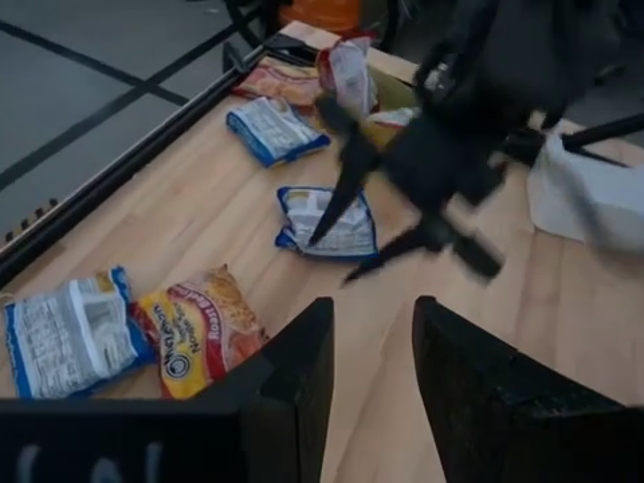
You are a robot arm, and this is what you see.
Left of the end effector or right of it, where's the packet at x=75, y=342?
left
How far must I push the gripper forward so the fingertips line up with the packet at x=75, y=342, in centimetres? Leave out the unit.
23.6
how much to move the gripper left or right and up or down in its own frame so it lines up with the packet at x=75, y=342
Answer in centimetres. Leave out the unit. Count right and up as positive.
-24.8, -15.9
